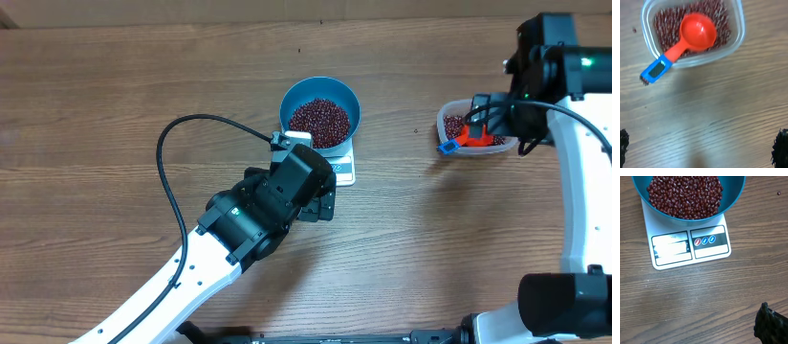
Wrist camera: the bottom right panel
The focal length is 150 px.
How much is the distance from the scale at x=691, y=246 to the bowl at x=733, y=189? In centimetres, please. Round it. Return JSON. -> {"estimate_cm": 12}
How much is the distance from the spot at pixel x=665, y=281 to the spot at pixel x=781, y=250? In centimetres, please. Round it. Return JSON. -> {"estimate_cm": 25}
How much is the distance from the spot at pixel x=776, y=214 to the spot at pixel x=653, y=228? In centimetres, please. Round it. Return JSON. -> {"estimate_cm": 27}
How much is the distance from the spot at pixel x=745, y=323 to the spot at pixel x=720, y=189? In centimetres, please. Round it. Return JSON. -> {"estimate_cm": 26}
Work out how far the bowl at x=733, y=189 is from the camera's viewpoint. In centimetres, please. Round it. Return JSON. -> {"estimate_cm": 25}
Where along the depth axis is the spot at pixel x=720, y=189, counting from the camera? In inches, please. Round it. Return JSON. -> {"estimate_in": 11}
